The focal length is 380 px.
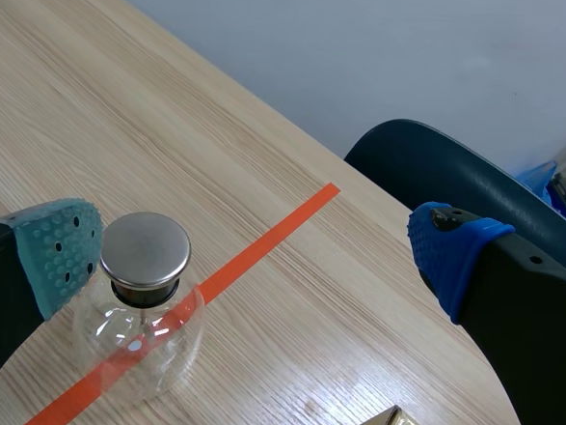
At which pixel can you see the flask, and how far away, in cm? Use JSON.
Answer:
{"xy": [143, 323], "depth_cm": 23.8}

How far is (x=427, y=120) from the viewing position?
1251 millimetres

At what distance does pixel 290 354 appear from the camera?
0.35 metres

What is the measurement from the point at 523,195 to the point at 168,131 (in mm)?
510

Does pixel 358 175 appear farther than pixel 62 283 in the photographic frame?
Yes

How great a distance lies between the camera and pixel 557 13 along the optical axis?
109.2 cm

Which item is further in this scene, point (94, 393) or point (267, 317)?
point (267, 317)

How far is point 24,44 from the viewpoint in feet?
1.75

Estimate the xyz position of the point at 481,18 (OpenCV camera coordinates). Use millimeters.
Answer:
(553, -539, 1020)

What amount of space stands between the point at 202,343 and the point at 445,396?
243mm

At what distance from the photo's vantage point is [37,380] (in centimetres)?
28.5

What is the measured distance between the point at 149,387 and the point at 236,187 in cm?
24.6

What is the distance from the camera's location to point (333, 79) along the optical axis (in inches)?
41.15

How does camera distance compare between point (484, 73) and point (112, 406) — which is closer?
point (112, 406)

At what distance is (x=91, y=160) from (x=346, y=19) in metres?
0.74

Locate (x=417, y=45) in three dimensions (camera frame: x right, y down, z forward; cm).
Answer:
(37.3, -46.3, 102.9)

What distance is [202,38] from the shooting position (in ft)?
2.87

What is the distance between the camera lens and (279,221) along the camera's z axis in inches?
17.96
